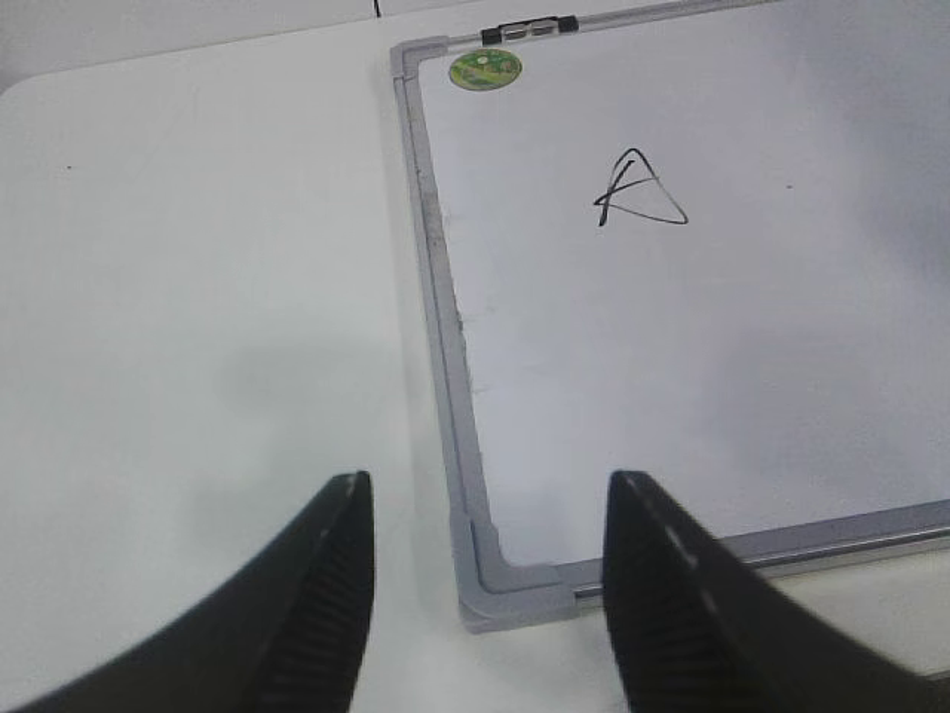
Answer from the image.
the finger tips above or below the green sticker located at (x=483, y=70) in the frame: below
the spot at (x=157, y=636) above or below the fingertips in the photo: below
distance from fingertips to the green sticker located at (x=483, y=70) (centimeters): 38.9
